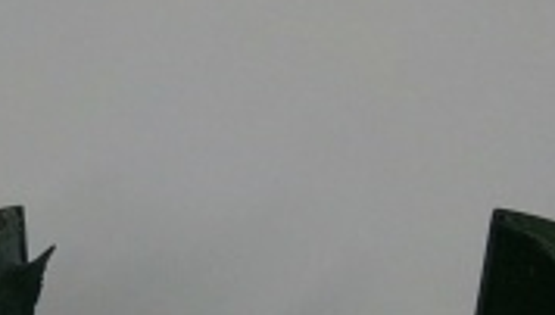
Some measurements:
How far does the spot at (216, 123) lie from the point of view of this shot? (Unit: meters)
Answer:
0.222 m.
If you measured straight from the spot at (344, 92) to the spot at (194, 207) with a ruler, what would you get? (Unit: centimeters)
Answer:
7.8 cm.
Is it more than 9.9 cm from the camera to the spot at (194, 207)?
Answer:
Yes.
